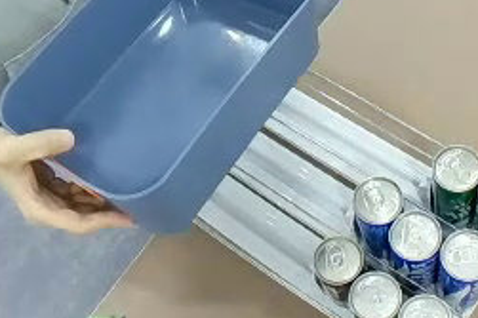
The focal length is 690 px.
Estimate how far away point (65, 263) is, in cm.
179.5
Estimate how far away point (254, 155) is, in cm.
86.7
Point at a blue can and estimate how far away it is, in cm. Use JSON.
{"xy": [416, 235], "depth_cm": 65.1}
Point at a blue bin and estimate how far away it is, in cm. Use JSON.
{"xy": [174, 63], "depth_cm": 74.6}
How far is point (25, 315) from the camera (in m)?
1.733
